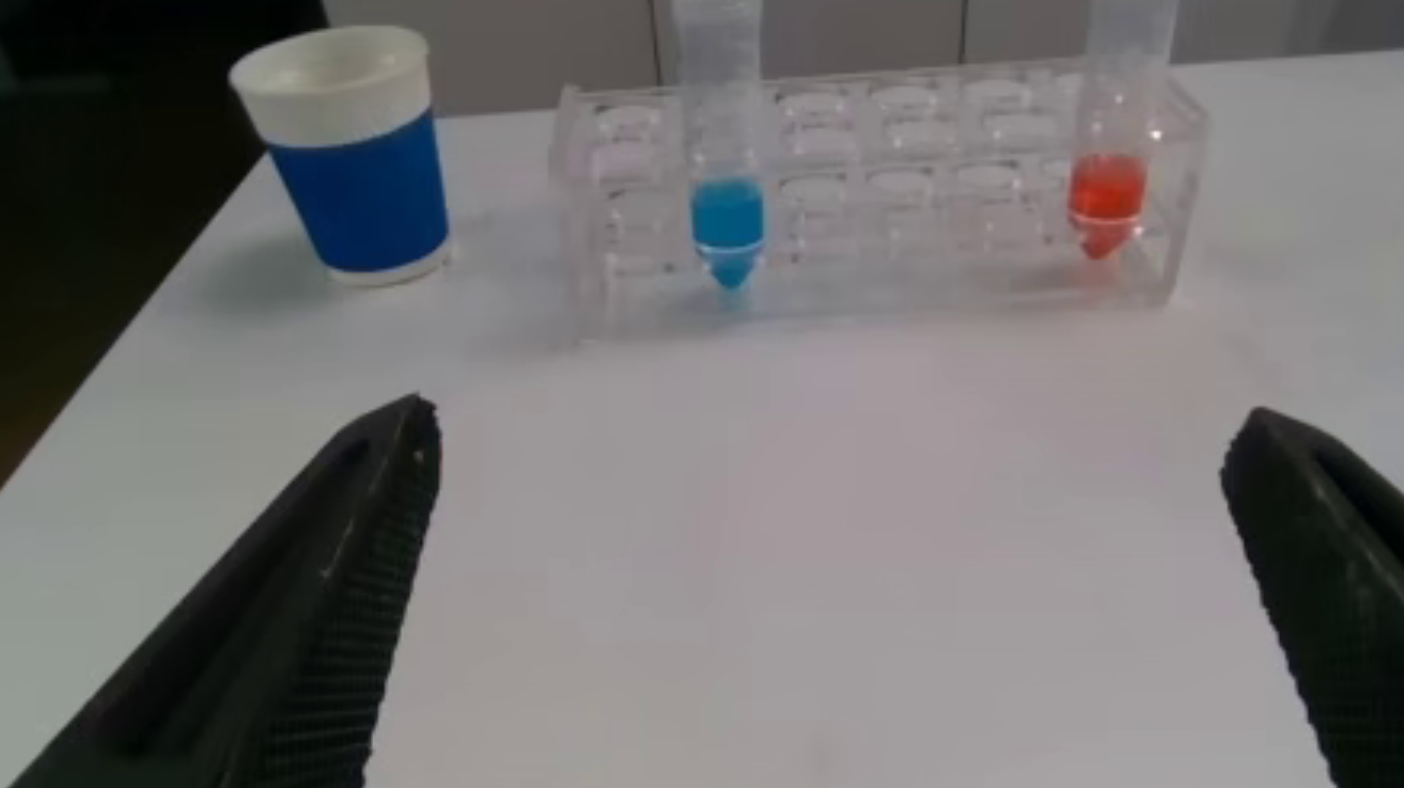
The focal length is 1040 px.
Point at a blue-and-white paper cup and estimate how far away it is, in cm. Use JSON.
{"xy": [363, 200], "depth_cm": 42.9}
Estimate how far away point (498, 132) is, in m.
0.578
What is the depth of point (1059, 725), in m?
0.264
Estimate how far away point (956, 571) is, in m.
0.307
